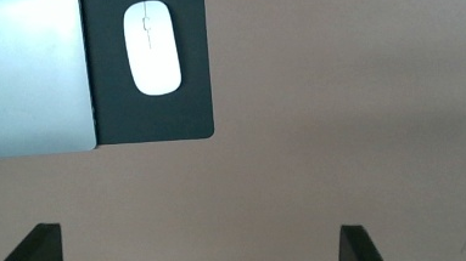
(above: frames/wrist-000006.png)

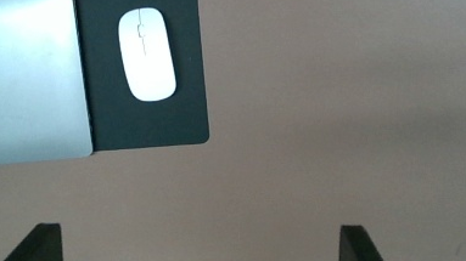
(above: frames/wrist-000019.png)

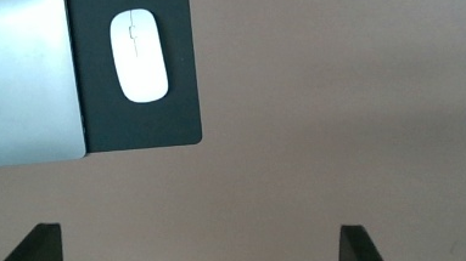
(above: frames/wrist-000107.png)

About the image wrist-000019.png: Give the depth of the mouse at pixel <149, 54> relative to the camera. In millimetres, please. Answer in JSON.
{"estimate_mm": 567}
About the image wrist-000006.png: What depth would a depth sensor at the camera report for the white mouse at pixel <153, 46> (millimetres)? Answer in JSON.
{"estimate_mm": 560}
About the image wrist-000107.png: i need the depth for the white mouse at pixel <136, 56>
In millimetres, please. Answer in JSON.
{"estimate_mm": 568}
